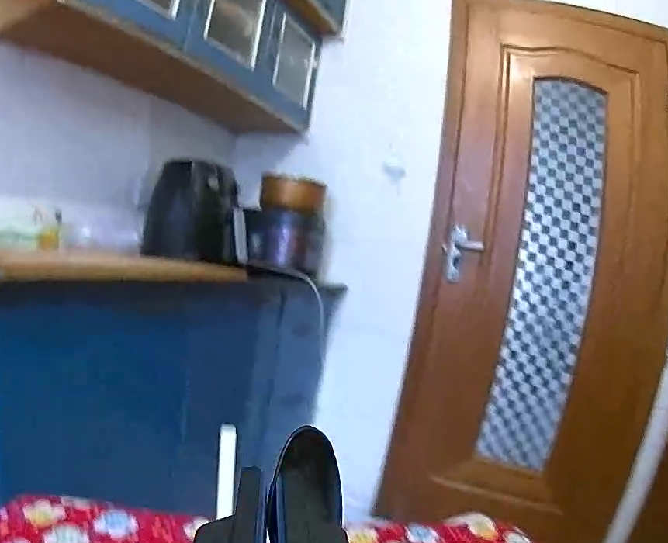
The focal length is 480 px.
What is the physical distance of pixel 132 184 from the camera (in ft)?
4.44

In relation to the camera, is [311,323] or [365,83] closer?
[311,323]

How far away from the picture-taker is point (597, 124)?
137.6 centimetres

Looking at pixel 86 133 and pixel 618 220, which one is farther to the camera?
pixel 618 220

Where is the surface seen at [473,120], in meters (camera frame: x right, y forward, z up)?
(0.470, 1.508, 0.514)

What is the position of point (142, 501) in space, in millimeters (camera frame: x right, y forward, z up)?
(-389, 841, -464)

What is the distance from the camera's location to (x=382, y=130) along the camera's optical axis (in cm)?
163.5

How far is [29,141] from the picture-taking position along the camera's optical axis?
0.99m

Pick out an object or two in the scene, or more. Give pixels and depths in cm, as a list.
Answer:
- black spoon (308, 470): 11.6 cm
- wooden door (533, 260): 143.6 cm

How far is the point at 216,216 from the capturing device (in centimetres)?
124.2

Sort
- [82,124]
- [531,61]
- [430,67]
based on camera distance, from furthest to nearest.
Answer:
1. [430,67]
2. [531,61]
3. [82,124]

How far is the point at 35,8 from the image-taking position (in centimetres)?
73.4

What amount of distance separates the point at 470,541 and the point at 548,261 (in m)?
1.15

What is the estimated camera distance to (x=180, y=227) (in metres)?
1.20

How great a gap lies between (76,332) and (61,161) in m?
0.67

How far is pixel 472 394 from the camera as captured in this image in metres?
1.47

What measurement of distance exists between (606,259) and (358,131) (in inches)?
36.93

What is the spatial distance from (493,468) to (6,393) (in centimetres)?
141.7
